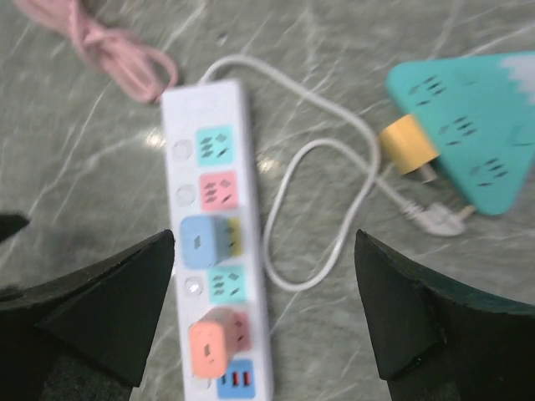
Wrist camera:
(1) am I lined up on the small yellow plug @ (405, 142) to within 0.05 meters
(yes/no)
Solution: no
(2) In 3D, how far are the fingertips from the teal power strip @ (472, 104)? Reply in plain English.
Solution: The Euclidean distance from the gripper fingertips to the teal power strip @ (472, 104) is 22.4 centimeters.
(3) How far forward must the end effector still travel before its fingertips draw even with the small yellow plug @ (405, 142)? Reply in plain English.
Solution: The approach depth from the fingertips to the small yellow plug @ (405, 142) is about 12.5 centimeters.
